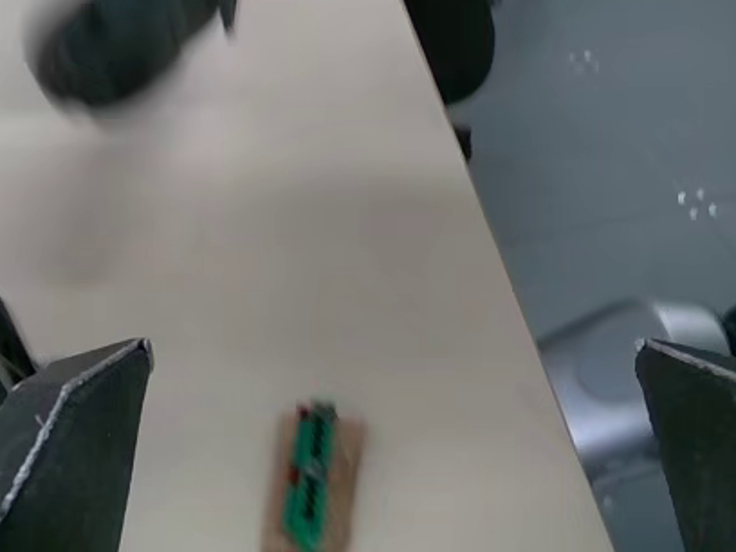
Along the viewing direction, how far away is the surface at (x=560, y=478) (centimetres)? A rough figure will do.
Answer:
Estimated at 23cm.
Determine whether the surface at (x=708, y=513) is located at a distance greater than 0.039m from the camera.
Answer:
Yep
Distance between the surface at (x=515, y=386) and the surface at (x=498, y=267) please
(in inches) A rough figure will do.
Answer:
roughly 2in
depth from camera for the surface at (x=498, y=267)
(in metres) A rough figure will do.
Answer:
Depth: 0.29m.
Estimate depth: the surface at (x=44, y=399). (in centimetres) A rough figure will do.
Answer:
It's roughly 7cm from the lens.
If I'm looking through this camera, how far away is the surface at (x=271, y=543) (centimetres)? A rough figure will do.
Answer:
Looks like 21cm.
